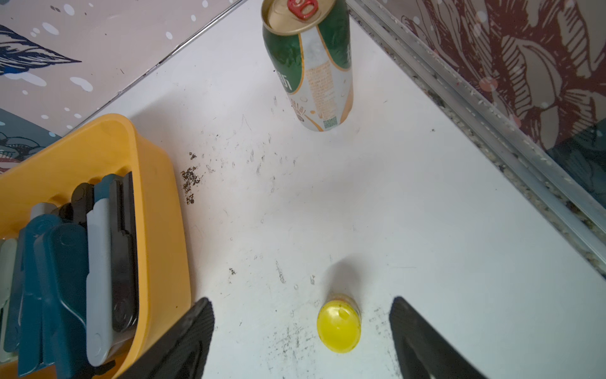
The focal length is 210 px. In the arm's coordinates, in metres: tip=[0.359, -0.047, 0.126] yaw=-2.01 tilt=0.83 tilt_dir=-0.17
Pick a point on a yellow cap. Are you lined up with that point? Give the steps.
Yellow cap: pixel (338, 323)
Where the gripper would land if lowered straight down: (337, 286)
Offset right in the image ≈ 0.004 m
Offset up in the image ≈ -0.021 m
Image right, in the arm's axes = (cos(yaw), sin(yaw)) = (cos(-2.01), sin(-2.01)) = (-0.425, -0.905)
Image up, in the arm's axes = (-sin(yaw), cos(yaw)) = (0.905, -0.425)
Move = offset right × image right + offset up × image up = 0.004 × (-0.425, -0.905) + (-0.021) × (0.905, -0.425) = (-0.021, 0.005) m
Target = tip + move = (0.359, -0.047) + (-0.021, 0.005) = (0.338, -0.042) m
Length of the move = √((-0.021)² + 0.005²) = 0.022 m
Lined up (within 0.02 m)? 0.022 ≥ 0.02, so no
